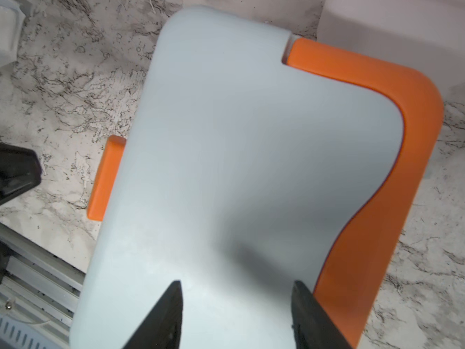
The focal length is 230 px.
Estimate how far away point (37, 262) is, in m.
0.324
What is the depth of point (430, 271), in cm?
24.7
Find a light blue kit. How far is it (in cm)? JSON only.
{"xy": [238, 160], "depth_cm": 12.0}
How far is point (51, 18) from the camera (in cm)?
32.5
